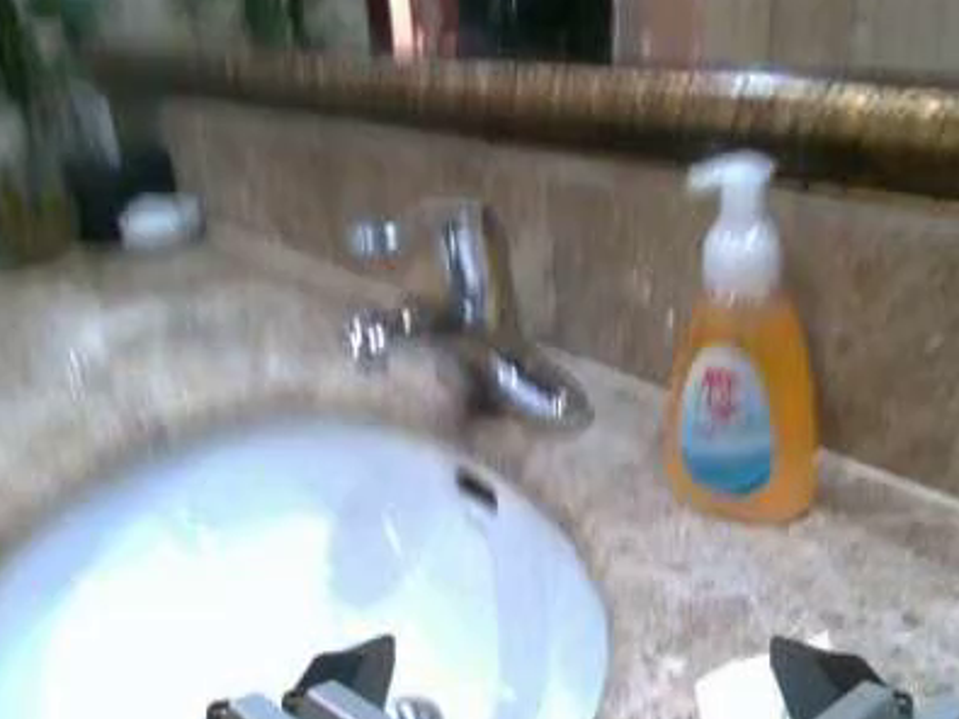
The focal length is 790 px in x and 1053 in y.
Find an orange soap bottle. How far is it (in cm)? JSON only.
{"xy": [744, 399], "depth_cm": 44.4}
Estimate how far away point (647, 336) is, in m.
0.59
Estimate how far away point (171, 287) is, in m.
0.91
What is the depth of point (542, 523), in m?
0.53
